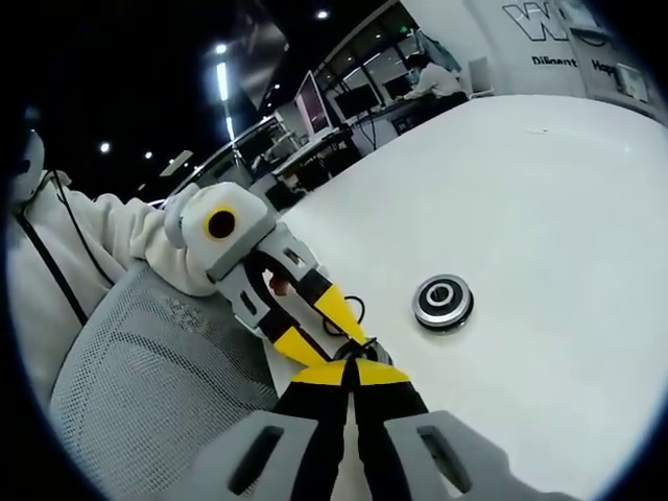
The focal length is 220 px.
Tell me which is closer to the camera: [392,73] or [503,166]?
[503,166]

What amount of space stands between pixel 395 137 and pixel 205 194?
6.943 feet

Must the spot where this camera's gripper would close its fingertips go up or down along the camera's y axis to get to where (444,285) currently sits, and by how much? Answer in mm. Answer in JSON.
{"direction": "up", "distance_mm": 42}

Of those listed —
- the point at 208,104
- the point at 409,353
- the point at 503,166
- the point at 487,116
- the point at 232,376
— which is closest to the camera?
the point at 409,353

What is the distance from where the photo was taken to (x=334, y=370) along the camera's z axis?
0.091 metres

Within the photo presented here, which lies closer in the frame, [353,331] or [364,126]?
[353,331]

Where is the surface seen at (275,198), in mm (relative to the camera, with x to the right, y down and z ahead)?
(-1201, -1015, 3662)

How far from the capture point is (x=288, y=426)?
1.89 inches

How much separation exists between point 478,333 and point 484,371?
0.090 ft

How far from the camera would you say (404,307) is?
0.170 m

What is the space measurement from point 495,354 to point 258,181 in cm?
402.7

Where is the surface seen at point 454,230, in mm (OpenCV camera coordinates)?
(112, -27, 203)

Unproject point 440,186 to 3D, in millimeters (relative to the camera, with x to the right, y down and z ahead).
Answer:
(138, -100, 281)

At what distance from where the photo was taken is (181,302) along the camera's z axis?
8.65 inches

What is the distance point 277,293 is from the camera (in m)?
0.208

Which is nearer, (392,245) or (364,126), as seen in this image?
(392,245)

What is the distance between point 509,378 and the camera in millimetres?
85

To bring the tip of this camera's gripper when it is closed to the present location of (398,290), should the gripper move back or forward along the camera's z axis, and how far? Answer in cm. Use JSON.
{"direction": "forward", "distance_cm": 6.1}

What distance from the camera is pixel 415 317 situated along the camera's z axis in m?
0.148

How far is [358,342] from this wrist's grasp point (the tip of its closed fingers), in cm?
1.3

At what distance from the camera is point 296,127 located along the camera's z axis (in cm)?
454.6

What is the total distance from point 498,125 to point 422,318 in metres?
0.515

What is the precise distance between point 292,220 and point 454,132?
46.8 cm

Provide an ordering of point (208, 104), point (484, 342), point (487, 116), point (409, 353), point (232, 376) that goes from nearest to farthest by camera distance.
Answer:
point (484, 342) < point (409, 353) < point (232, 376) < point (487, 116) < point (208, 104)

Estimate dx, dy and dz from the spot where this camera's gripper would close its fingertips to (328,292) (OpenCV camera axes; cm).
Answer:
(-1.4, -3.7, 2.4)

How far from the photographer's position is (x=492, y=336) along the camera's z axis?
0.111 meters

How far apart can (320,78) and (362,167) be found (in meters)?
4.714
